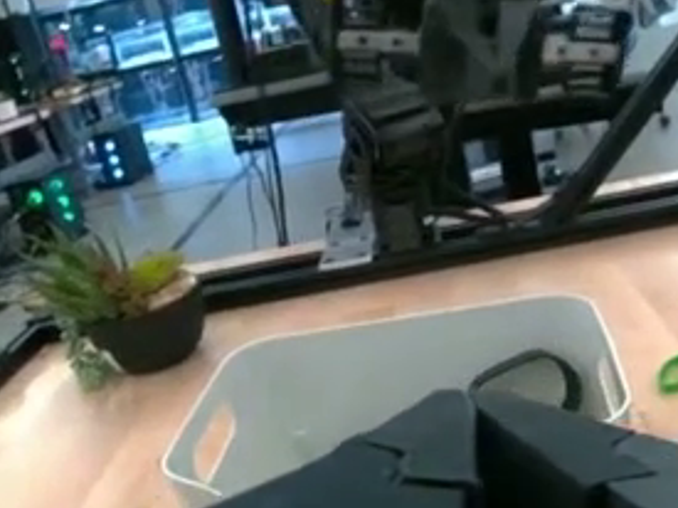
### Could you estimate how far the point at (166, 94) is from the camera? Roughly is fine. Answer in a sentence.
The camera's distance to the point at (166, 94) comes out to 449cm.

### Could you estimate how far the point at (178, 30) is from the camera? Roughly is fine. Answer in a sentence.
The camera's distance to the point at (178, 30) comes out to 446cm.

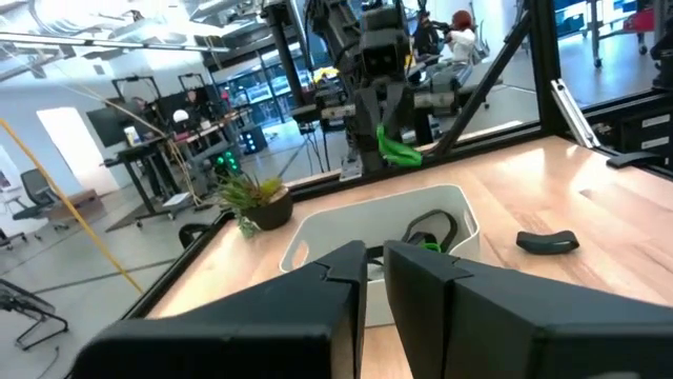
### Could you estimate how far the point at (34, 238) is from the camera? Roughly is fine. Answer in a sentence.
The camera's distance to the point at (34, 238) comes out to 485cm.

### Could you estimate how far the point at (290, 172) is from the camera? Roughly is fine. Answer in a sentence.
The camera's distance to the point at (290, 172) comes out to 340cm.

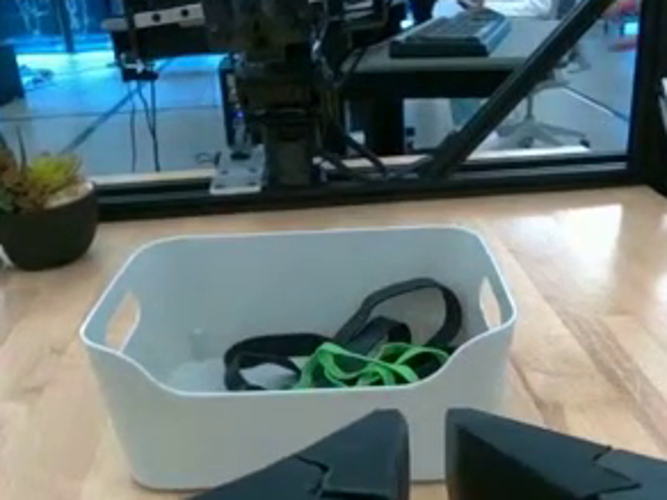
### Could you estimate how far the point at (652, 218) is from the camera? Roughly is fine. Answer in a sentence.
The camera's distance to the point at (652, 218) comes out to 66cm.

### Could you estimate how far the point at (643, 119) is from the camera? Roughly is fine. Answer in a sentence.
The camera's distance to the point at (643, 119) comes out to 73cm.

